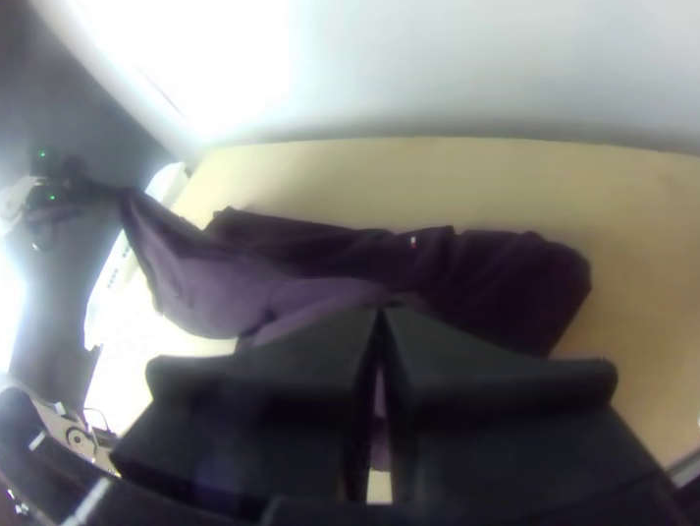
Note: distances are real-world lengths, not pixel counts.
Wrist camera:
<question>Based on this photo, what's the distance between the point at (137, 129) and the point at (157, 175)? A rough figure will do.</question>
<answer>About 25 inches.</answer>
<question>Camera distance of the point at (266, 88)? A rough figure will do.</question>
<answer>Roughly 25 inches from the viewpoint.</answer>
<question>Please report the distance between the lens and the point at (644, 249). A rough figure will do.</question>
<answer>I'd estimate 8 inches.</answer>
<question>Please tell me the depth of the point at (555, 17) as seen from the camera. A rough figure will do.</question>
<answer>Maybe 10 inches.</answer>
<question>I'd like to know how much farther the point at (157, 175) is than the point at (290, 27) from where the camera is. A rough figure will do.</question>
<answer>22 inches more distance.</answer>
